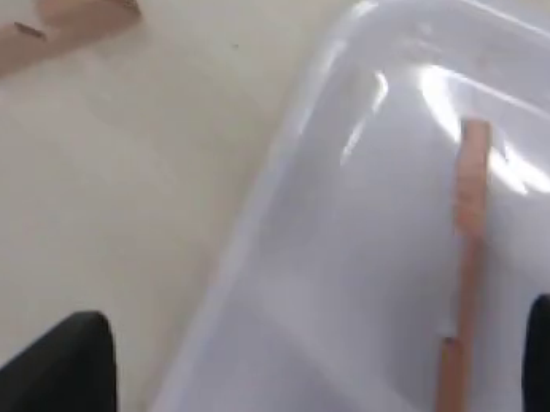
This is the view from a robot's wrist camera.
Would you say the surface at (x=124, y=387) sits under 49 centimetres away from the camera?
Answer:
yes
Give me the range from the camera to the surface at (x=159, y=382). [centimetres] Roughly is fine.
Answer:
23
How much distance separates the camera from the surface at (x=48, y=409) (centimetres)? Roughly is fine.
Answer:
10
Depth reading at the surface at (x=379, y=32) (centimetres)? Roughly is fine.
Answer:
20
